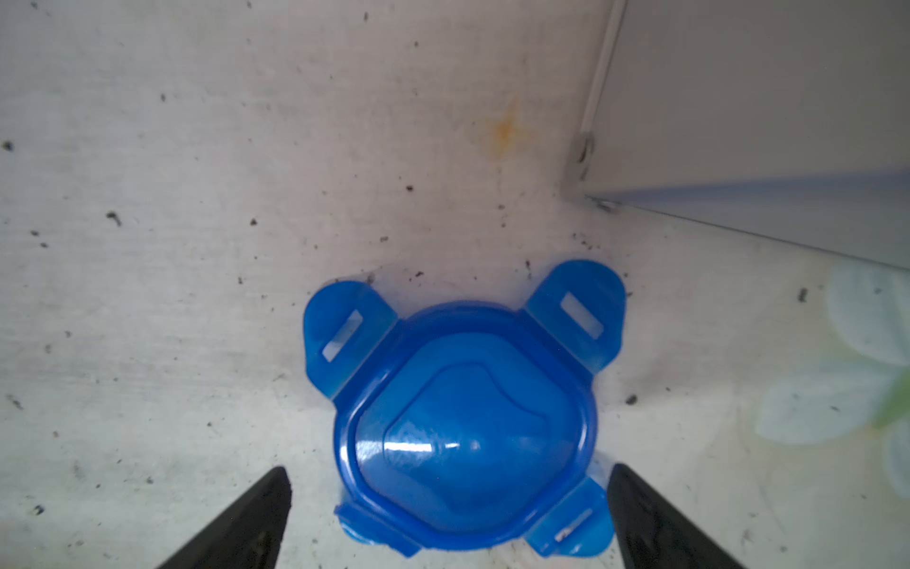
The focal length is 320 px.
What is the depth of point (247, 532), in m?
0.074
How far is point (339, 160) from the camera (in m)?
0.096
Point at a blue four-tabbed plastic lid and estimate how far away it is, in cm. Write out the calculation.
Location: (459, 388)
Edges: (336, 407), (595, 408)
Apparent size = sqrt((595 - 336)^2 + (408 - 407)^2) = 259 px
Actual size: about 8.6 cm
Distance = focal length * actual size / apparent size = 320 * 8.6 / 259 = 10.6 cm
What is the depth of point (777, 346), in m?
0.109
